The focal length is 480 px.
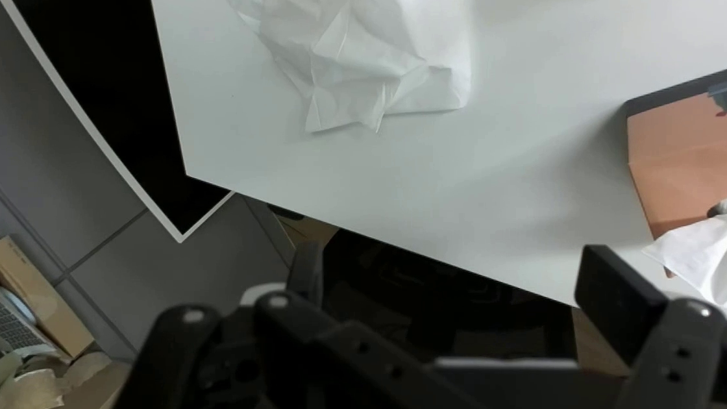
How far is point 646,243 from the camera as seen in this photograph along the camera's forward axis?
526 millimetres

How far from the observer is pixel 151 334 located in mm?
101

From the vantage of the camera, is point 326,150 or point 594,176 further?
point 326,150

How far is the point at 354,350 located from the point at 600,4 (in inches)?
17.20

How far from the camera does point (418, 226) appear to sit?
0.64 metres

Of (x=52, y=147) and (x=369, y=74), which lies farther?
(x=52, y=147)

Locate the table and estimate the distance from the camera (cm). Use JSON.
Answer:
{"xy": [399, 177], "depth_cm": 60.6}

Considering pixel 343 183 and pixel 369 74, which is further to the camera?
pixel 343 183

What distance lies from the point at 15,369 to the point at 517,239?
130.6 cm

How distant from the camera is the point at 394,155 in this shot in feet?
1.93

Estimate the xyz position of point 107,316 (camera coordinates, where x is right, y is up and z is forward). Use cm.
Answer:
(-67.3, -29.4, 125.1)

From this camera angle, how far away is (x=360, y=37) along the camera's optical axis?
47.0cm

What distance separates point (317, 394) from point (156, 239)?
1.39m

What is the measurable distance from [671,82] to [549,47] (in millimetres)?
110

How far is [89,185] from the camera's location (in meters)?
1.20

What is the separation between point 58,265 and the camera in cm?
116.1

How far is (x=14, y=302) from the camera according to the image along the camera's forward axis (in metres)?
1.10

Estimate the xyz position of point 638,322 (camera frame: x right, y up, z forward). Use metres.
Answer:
(0.073, -0.032, 0.127)
